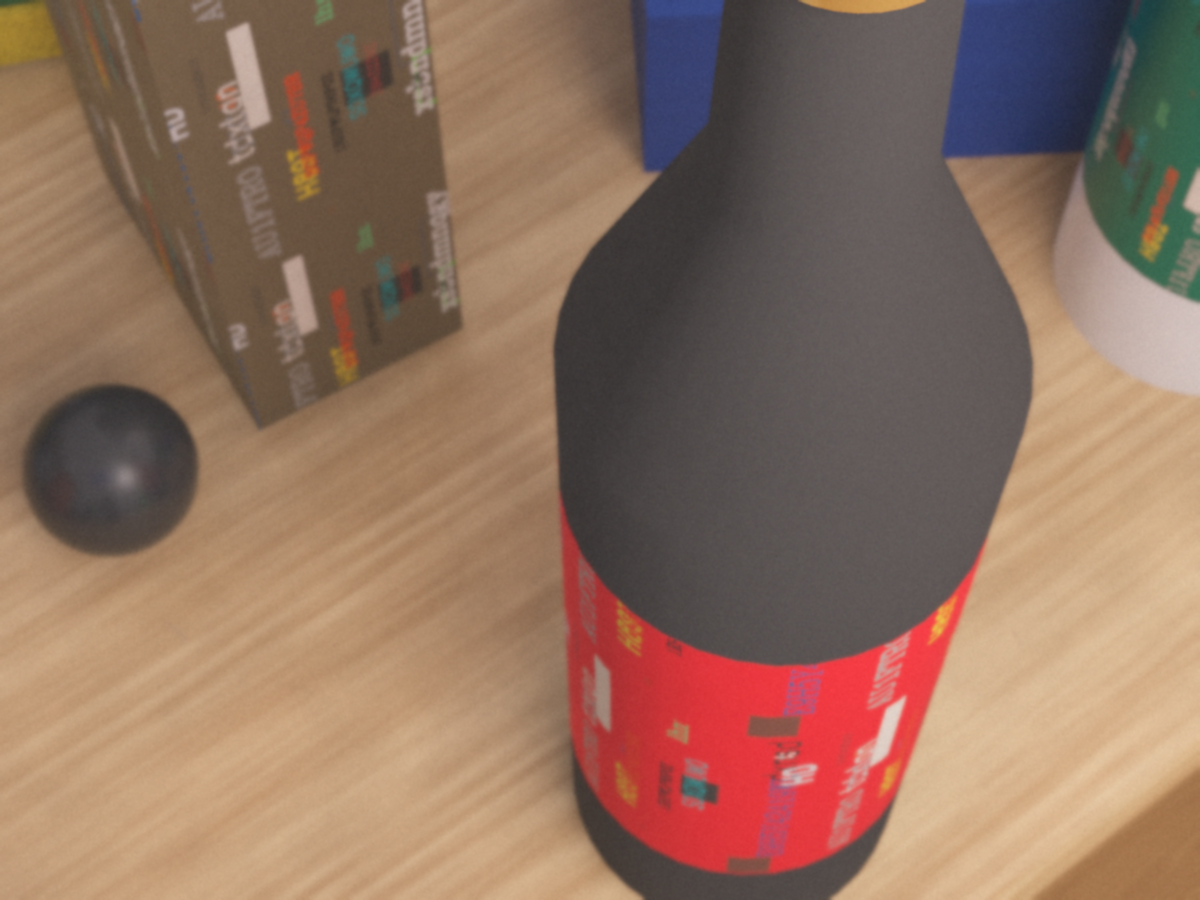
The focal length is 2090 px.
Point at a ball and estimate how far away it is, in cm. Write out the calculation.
Location: (110, 470)
Edges: (47, 407), (172, 532)
Span in pixels = sqrt((172 - 47)^2 + (532 - 407)^2) = 177 px
Actual span: about 4.2 cm
Distance from the camera = focal length * actual span / span in pixels = 2090 * 4.2 / 177 = 49.6 cm
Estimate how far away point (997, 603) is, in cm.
51.4
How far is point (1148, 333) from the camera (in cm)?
52.7
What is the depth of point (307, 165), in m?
0.462
